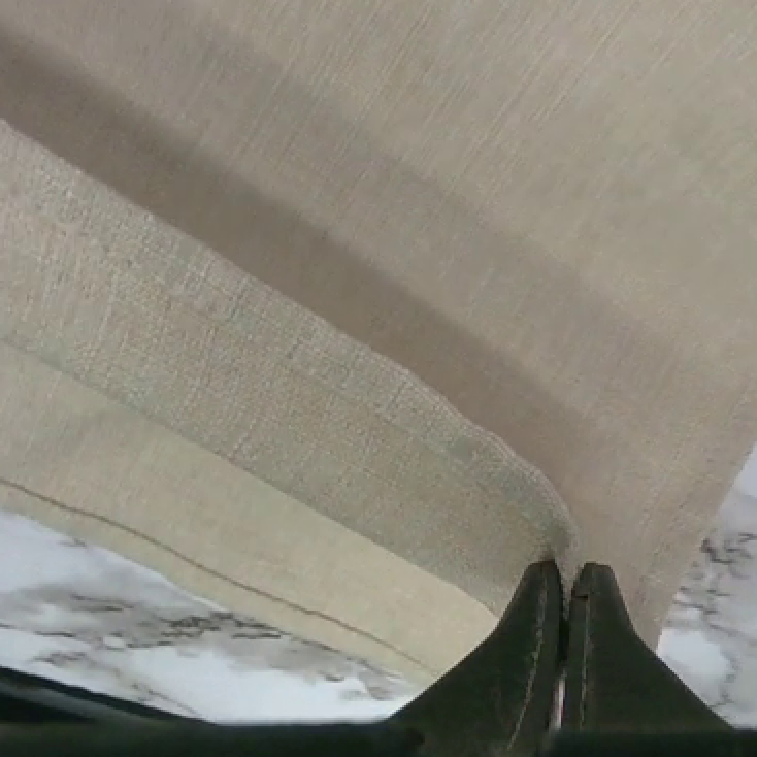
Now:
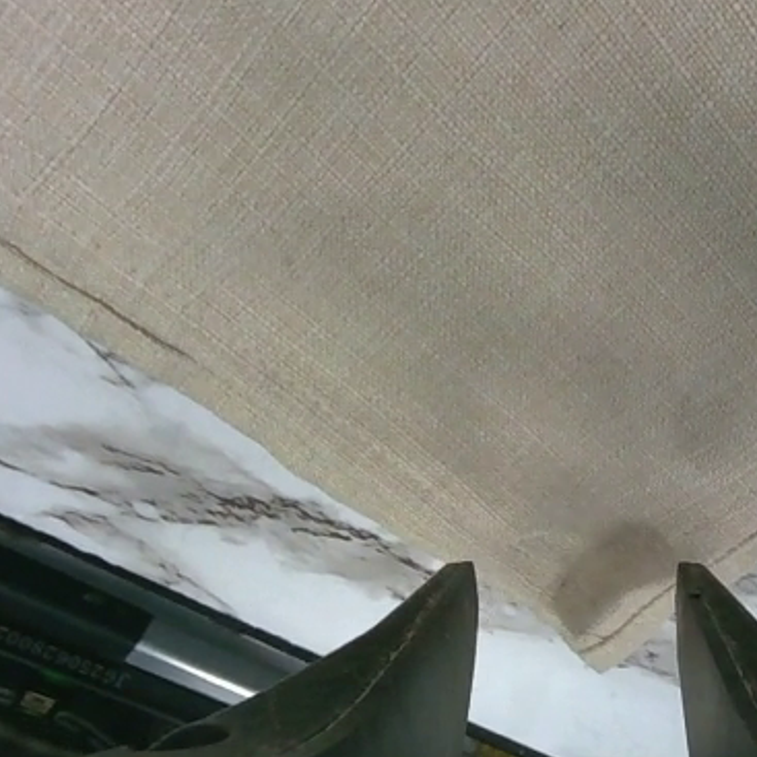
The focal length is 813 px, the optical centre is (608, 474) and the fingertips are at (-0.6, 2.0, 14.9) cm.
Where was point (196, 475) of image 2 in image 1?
[148, 606]
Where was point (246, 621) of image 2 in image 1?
[212, 722]
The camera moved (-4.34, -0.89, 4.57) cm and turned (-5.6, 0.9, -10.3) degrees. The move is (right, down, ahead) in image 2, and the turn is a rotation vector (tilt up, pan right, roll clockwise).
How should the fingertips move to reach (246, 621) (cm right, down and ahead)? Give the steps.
Same point in image 1: (212, 722)
Lens distortion: small
Without the rotation = (212, 722) rotated by (5.6, -0.9, 10.3) degrees = (174, 565)
Parallax in x = 174 - 246 = -72 px
Pixels from centre = 174 - 608 = -434 px
Depth = (focal length * move right - pixels from centre * move ahead) / parallax = (813 * (-4.34) - (-434) * 4.57) / (-72) = (-3528.42 - (-1983.38)) / (-72) = -1545.04 / (-72) = 21.5 cm
Right of the camera = (x - centre x) * depth / focal length = (246 - 608) * 21.5 / 813 = -9.6 cm
Down from the camera = (y - centre y) * depth / focal length = (621 - 474) * 21.5 / 813 = 3.9 cm
From the fingertips = (right, down, depth) - fingertips = (-9.6, 3.9, 21.5) - (-0.6, 2.0, 14.9) = (-9.0, 1.9, 6.6) cm
Between the fingers? no
